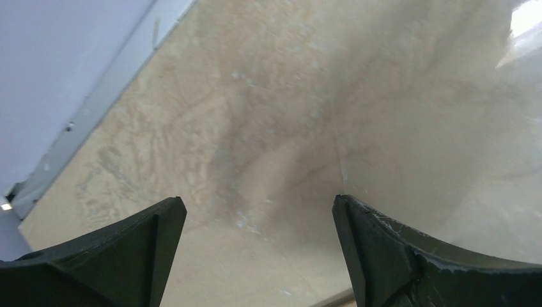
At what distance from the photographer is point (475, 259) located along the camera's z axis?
0.216ft

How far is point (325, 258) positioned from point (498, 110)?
0.375 ft

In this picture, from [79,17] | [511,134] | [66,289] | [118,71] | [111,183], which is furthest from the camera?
[111,183]

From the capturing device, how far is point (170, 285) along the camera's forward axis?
0.209m

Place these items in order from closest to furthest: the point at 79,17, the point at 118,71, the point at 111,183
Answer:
the point at 79,17, the point at 118,71, the point at 111,183

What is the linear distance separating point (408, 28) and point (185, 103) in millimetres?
130

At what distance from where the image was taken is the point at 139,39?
0.577 ft

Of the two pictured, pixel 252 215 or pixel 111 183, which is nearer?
pixel 252 215

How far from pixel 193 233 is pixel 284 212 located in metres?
0.071

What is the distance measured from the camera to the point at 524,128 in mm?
119

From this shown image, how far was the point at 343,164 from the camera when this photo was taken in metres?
0.148

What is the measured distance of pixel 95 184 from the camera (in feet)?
0.707

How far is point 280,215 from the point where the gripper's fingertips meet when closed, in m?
0.024

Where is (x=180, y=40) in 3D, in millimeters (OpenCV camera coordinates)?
(-57, -70, 165)

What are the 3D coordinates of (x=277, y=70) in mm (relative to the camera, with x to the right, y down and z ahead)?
(1, -47, 150)

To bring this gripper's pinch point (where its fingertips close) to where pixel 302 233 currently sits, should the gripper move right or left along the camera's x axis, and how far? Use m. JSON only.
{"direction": "right", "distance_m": 0.024}

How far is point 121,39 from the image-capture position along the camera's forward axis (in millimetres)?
181

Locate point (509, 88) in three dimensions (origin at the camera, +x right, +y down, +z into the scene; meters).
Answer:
(0.102, -0.029, 0.118)

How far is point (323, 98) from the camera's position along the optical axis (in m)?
0.145

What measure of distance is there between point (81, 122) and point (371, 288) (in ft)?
0.760

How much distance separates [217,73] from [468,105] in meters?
0.130

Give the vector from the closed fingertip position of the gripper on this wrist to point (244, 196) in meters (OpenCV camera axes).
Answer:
(-0.011, 0.000, 0.024)

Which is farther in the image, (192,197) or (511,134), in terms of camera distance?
(192,197)

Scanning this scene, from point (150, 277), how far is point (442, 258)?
10.2cm

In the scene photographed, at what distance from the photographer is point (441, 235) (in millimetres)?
138

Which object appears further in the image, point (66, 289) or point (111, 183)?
point (111, 183)

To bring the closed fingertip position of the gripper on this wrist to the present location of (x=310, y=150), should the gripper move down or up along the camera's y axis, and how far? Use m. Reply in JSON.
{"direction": "up", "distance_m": 0.028}
